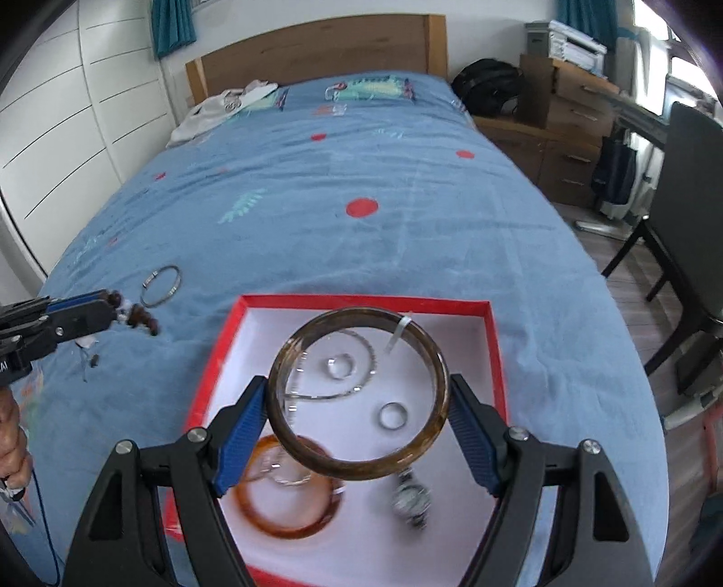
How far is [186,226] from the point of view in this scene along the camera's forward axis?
38.5 cm

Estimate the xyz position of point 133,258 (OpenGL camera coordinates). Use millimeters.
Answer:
(-379, 76, -351)

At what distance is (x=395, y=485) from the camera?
0.485 ft

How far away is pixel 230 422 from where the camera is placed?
7.8 centimetres

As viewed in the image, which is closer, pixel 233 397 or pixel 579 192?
pixel 233 397

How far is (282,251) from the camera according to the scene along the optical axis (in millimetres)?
308

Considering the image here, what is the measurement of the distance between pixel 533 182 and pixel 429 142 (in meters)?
1.068

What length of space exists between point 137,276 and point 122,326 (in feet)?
0.313

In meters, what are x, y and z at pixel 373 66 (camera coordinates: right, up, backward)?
(0.084, 1.252, -1.060)

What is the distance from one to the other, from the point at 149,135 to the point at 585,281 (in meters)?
2.113

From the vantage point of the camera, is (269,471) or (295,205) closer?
(269,471)

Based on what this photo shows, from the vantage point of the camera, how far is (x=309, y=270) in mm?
282

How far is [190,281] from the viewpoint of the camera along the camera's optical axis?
0.966 ft

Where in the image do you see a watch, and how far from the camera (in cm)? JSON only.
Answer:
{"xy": [411, 499], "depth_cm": 13.7}

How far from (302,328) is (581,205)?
1.799 metres

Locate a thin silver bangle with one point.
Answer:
[366,352]

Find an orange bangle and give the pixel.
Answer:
[253,519]

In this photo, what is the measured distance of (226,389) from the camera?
0.643ft

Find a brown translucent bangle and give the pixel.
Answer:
(357, 470)

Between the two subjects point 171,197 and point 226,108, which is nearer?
point 171,197

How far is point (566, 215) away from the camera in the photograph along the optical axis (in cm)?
113.2

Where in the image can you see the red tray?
(362, 300)
